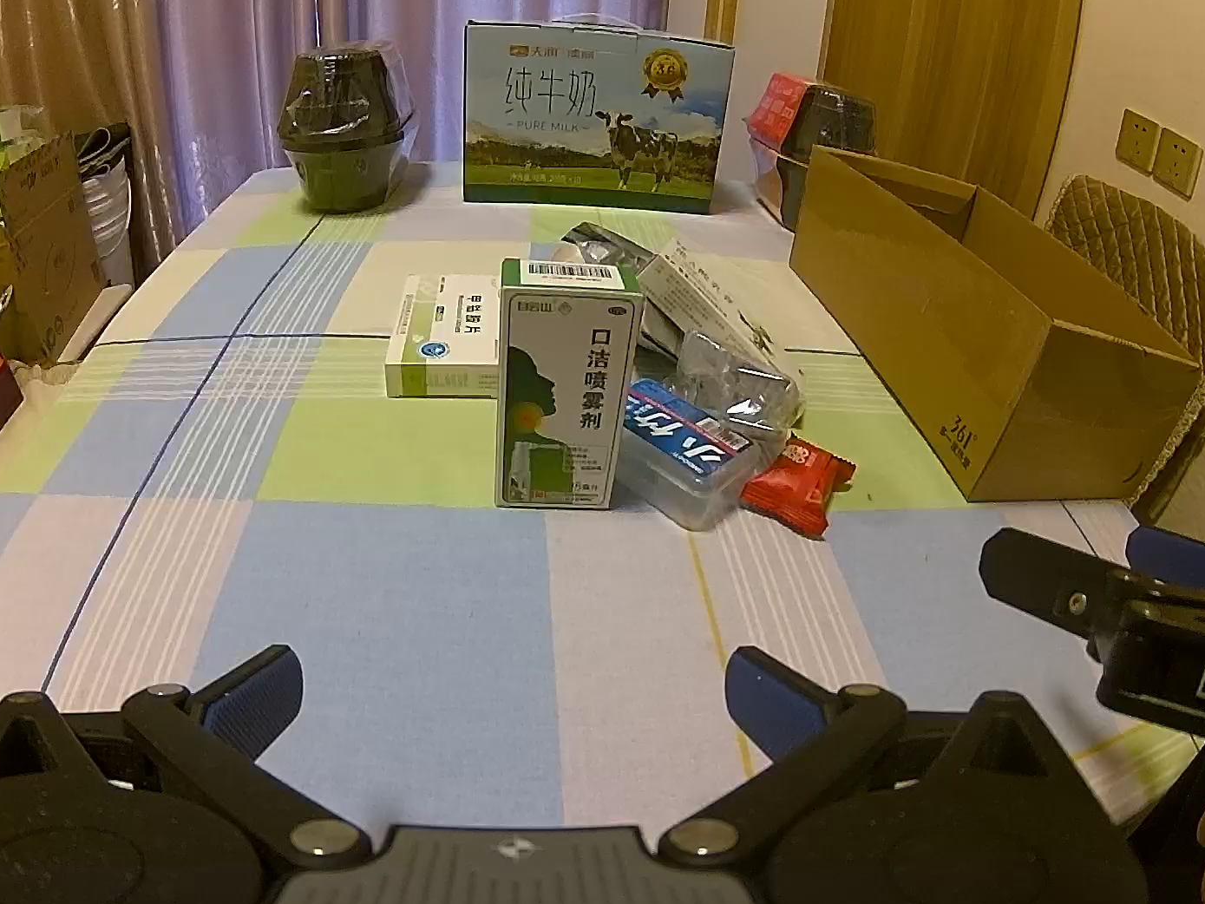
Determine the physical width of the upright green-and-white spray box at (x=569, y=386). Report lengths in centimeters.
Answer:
5.5 cm.
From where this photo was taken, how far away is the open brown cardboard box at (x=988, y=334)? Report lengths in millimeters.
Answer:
298 mm.
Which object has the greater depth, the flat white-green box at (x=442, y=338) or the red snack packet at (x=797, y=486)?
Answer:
The flat white-green box.
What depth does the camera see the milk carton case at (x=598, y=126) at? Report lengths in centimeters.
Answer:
59.5 cm.
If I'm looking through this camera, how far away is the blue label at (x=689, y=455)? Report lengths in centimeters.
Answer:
29.9 cm.
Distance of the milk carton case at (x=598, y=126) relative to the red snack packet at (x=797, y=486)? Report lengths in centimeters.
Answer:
48.3 cm.
